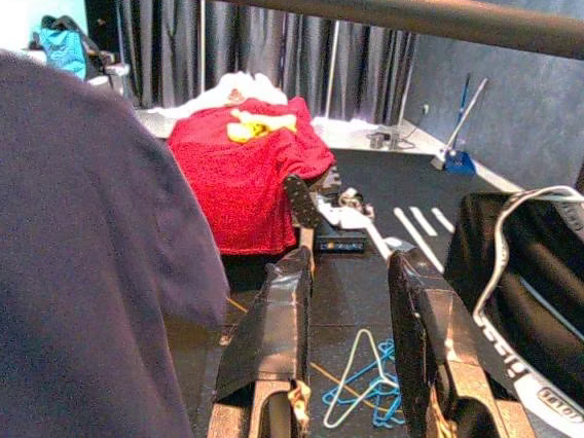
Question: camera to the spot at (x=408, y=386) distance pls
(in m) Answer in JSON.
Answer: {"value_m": 0.081}

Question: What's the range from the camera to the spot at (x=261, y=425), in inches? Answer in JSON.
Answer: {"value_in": 2.4}

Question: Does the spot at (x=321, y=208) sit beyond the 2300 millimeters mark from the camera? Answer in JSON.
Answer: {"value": false}

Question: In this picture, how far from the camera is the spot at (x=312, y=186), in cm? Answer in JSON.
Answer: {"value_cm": 124.2}

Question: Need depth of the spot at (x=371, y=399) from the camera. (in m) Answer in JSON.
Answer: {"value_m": 1.026}

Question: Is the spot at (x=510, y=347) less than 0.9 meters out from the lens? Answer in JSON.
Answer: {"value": true}

